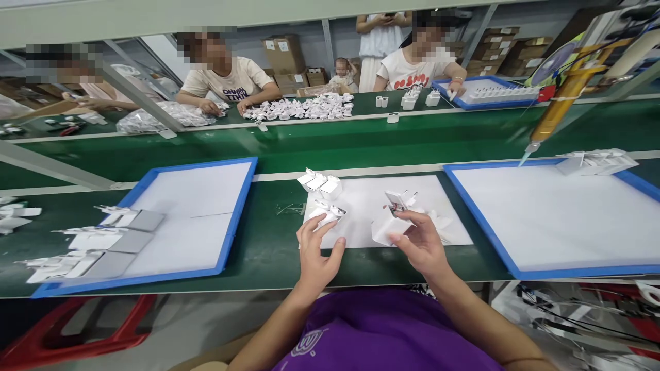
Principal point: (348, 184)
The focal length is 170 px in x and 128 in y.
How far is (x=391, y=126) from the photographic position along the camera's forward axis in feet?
2.52

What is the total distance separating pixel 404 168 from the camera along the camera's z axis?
0.53 meters

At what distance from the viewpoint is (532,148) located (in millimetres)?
335

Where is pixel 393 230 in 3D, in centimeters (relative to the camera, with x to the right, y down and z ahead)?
(5.9, 8.1, 22.2)

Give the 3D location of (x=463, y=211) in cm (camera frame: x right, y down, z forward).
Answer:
(27.5, 8.6, 40.1)

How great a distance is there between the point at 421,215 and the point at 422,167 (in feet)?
1.12

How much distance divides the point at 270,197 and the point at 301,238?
258 mm

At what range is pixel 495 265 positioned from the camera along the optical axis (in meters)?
0.34

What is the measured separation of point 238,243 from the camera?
0.40m

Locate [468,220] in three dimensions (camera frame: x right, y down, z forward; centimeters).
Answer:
(27.7, 11.2, 39.0)

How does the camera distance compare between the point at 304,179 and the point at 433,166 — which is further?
the point at 433,166

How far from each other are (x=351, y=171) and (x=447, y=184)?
27.2 cm

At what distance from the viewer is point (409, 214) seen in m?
0.23

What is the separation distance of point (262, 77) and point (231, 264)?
3.961ft

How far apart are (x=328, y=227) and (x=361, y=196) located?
20.0 cm

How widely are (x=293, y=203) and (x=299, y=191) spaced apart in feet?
0.18

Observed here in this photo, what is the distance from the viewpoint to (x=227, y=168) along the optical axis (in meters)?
0.53

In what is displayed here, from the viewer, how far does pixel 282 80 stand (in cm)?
242.5

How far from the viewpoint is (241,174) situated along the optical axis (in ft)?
1.68
